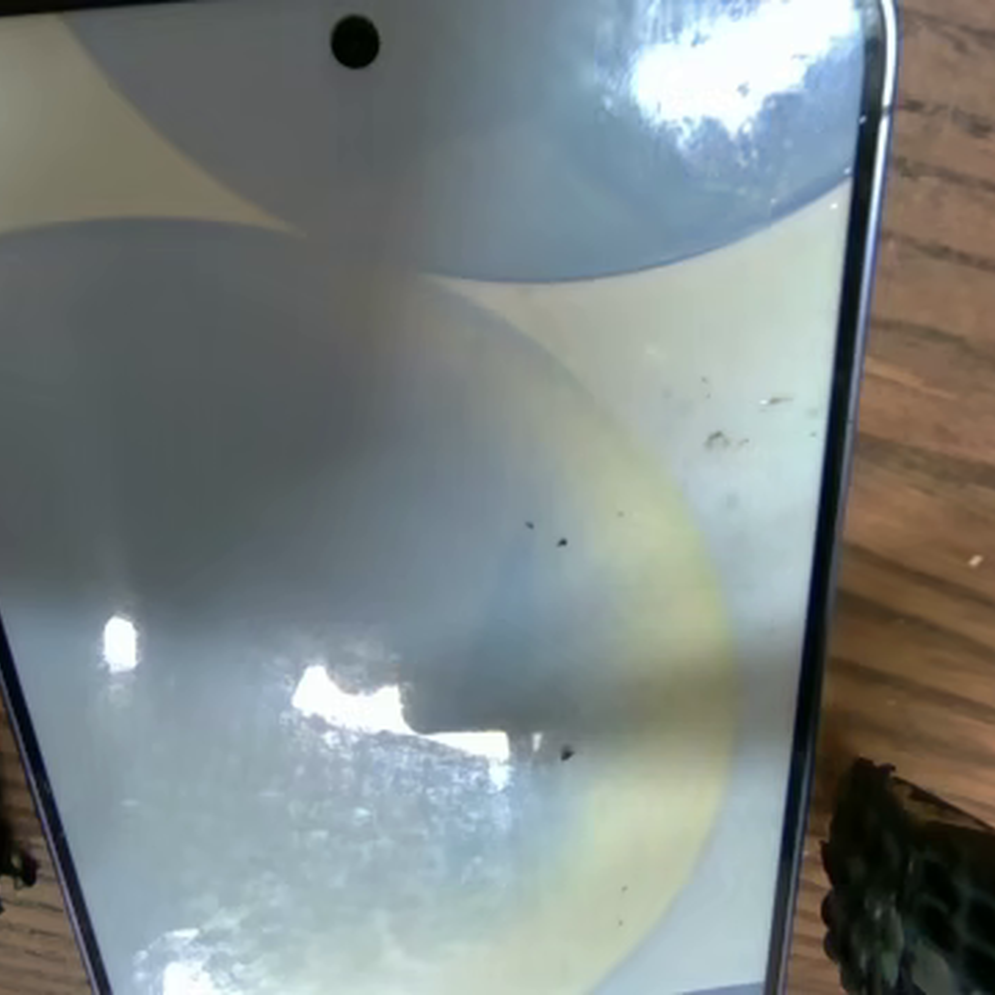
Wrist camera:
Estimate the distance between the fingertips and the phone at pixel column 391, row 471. Roughly 0.040 metres.
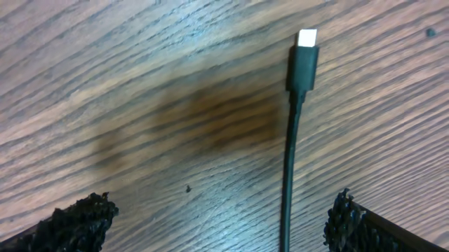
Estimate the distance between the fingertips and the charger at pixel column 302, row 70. Roughly 0.072 metres.
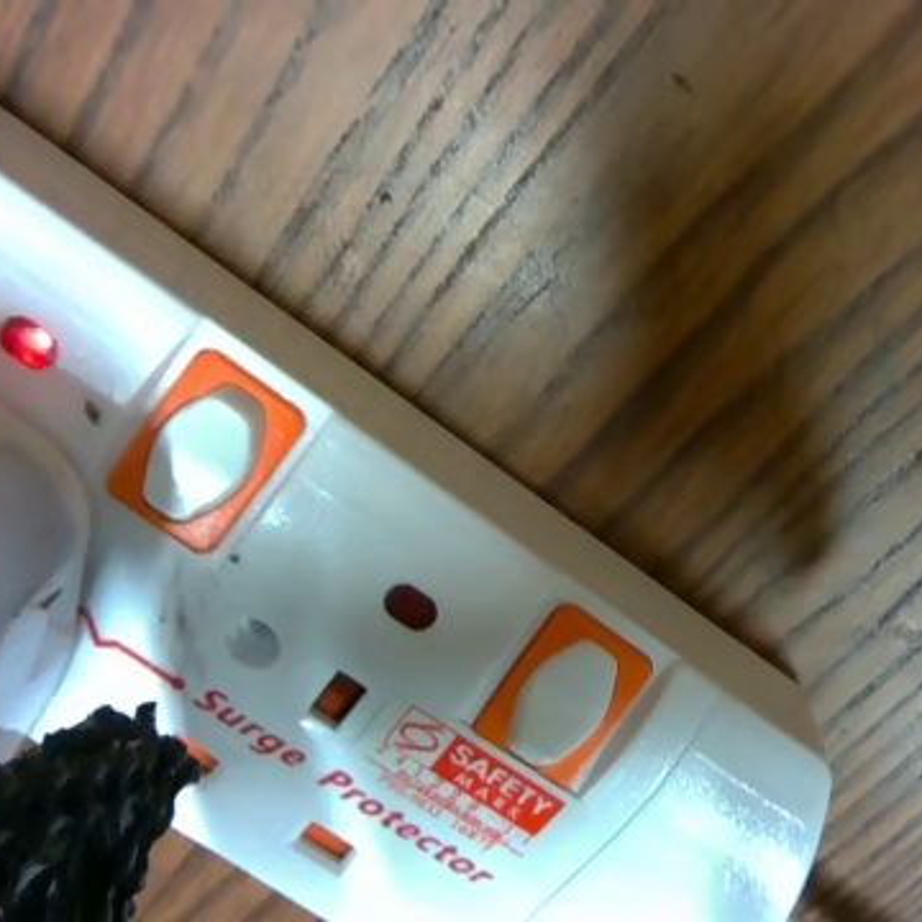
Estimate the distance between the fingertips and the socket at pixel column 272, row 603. Roughly 0.042 metres.
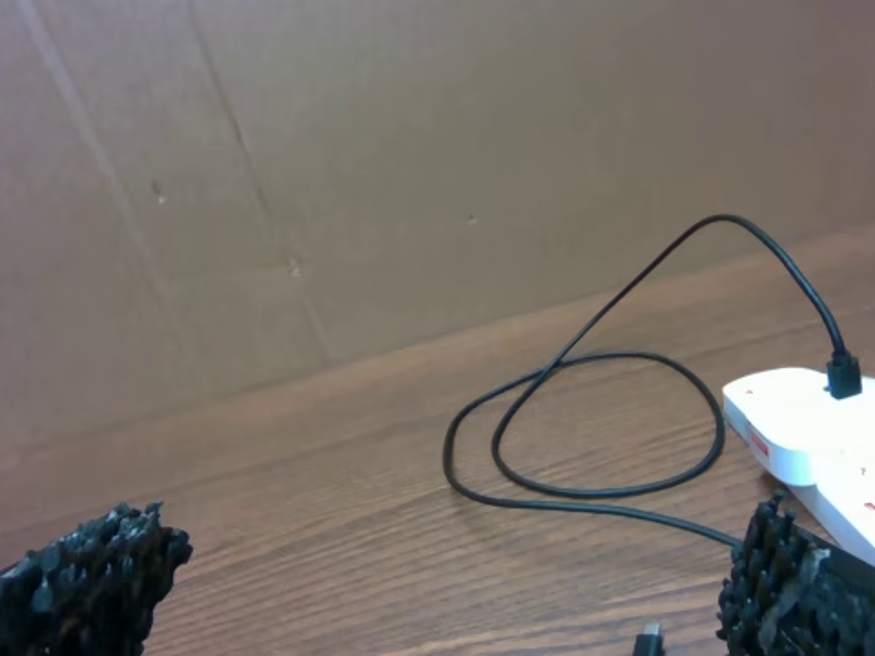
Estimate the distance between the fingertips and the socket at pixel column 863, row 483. Roughly 0.275 metres.
